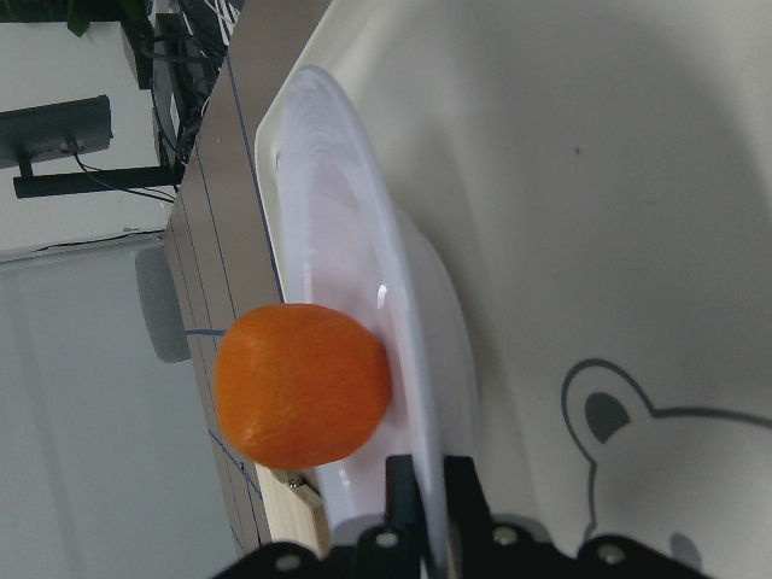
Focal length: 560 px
Input: If the end effector travels 3.8 cm straight along where it's pointed, does it stop short of the plate @ column 323, row 205?
Output: Yep
Input: State the distance between the gripper fingertips and the orange @ column 303, row 386. Roughly is fine.
Output: Approximately 5 cm.
Input: what's the side-to-side gap from the fingers to the plate @ column 323, row 205
Roughly is fine.
Output: For the plate @ column 323, row 205: 4 cm to the left.
Input: Give the vertical distance between the gripper's pointing direction and the plate @ column 323, row 205 in the hand-mounted camera view. Roughly is fine.
Output: Offset is 8 cm up.
